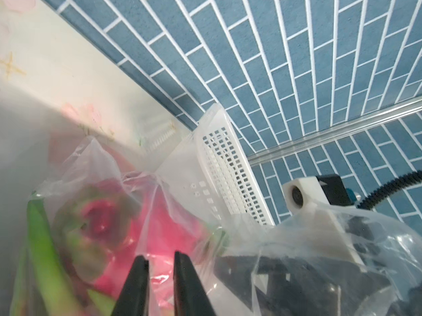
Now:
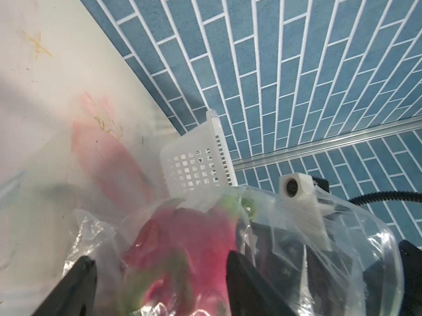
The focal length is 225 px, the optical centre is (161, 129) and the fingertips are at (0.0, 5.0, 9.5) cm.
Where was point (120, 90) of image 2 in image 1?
[111, 96]
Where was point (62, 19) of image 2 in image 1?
[39, 37]
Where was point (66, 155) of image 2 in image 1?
[42, 165]
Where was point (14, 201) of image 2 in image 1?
out of view
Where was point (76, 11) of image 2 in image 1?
[56, 27]
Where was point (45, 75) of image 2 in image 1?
[18, 93]
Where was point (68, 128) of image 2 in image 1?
[45, 140]
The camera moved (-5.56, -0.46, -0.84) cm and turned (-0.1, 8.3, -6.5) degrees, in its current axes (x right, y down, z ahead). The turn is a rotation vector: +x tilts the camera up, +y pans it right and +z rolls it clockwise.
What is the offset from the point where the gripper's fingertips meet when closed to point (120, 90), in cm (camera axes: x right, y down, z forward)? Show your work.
Match in image 1: (111, 96)
Lens distortion: small
Corrected for the turn = (111, 96) rotated by (0.1, -8.3, 6.5) degrees = (80, 87)
Parallax in x = 80 - 120 = -40 px
Pixels from centre = 80 - 161 = -81 px
Depth = (focal length * move right - pixels from centre * move ahead) / parallax = (225 * (-5.56) - (-81) * (-0.84)) / (-40) = (-1251 - 68.04) / (-40) = -1319.04 / (-40) = 33.0 cm
Right of the camera ~ -6.0 cm
Down from the camera ~ -5.3 cm
Offset = (right, down, depth) - fingertips = (-6.0, -5.3, 33.0) - (0.0, 5.0, 9.5) = (-6.0, -10.3, 23.5) cm
Between the fingers? no
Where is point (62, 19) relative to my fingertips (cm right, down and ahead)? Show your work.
Match in image 1: (39, 37)
Lens distortion: small
Corrected for the turn = (39, 37) rotated by (0.1, -8.3, 6.5) degrees = (6, 12)
Parallax in x = 6 - 62 = -56 px
Pixels from centre = 6 - 161 = -155 px
Depth = (focal length * move right - pixels from centre * move ahead) / parallax = (225 * (-5.56) - (-155) * (-0.84)) / (-56) = (-1251 - 130.2) / (-56) = -1381.2 / (-56) = 24.7 cm
Right of the camera ~ -10.8 cm
Down from the camera ~ -11.4 cm
Offset = (right, down, depth) - fingertips = (-10.8, -11.4, 24.7) - (0.0, 5.0, 9.5) = (-10.8, -16.4, 15.2) cm
Between the fingers? no
